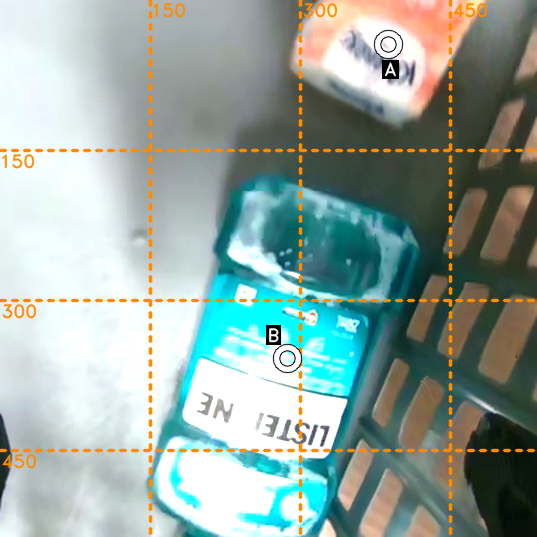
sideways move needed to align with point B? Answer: right 0.8 in
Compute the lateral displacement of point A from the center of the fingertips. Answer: right 2.4 in
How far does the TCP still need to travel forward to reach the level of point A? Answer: 5.4 in
